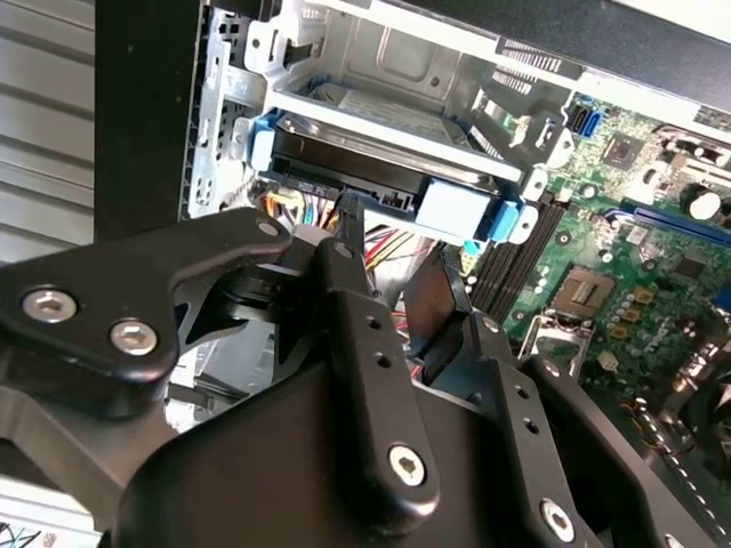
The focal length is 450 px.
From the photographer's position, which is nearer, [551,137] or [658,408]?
[551,137]

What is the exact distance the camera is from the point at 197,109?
16.9 cm

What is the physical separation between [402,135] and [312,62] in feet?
0.429

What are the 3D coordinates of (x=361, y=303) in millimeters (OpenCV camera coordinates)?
(0, 7, 94)

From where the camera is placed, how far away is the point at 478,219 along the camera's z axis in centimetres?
19.5

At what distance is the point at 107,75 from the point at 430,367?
0.149 meters

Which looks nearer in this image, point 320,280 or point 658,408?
point 320,280

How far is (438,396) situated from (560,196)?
0.266 meters

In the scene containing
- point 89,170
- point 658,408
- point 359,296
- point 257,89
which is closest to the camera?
point 359,296

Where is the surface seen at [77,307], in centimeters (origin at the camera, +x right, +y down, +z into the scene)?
(-4.2, 0.5, 6.5)

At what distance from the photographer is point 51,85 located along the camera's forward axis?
1.084 ft

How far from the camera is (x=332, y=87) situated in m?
0.285

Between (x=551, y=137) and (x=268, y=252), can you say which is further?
(x=551, y=137)

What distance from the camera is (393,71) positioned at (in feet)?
1.024

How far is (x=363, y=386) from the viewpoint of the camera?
73 mm

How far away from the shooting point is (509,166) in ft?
0.609

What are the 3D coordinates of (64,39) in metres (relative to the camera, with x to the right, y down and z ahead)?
(-0.211, -0.164, 0.315)

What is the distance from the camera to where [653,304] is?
1.218 ft

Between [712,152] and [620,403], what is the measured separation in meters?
0.230

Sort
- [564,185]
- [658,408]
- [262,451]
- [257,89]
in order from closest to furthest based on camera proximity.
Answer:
[262,451] < [257,89] < [564,185] < [658,408]

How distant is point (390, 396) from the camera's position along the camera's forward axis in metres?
0.073

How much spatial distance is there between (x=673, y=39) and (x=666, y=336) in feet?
1.038

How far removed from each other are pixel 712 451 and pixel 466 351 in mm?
344
